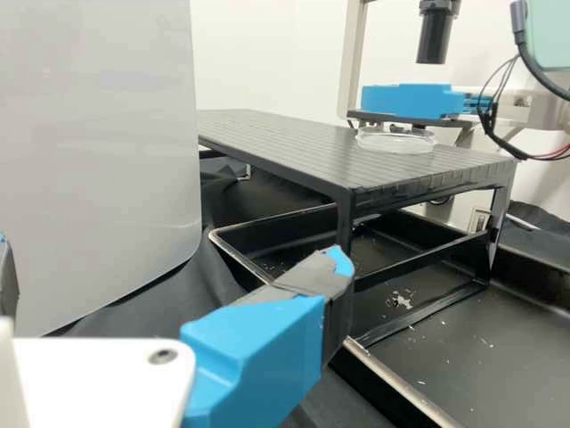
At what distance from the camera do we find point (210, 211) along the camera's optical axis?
650 mm

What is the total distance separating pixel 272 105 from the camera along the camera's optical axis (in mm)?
1301

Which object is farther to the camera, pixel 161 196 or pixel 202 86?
pixel 202 86

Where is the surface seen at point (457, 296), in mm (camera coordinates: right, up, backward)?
(192, -89, -443)

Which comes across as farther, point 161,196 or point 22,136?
point 161,196

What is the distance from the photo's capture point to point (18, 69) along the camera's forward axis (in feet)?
0.95

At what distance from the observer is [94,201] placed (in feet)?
1.18

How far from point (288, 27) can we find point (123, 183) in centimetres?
101.7

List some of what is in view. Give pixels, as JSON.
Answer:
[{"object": "dish", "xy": [396, 141]}]

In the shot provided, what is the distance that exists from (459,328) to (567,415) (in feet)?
0.36

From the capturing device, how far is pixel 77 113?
33.0 centimetres

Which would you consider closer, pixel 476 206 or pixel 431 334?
pixel 431 334

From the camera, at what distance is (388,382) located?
0.27 m

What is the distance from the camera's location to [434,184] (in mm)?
342

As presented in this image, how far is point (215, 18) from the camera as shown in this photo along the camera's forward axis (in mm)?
1121

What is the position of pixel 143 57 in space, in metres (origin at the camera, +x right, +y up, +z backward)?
(-0.128, 0.145, -0.370)

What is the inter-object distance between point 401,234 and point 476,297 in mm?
159

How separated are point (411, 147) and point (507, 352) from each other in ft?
0.70
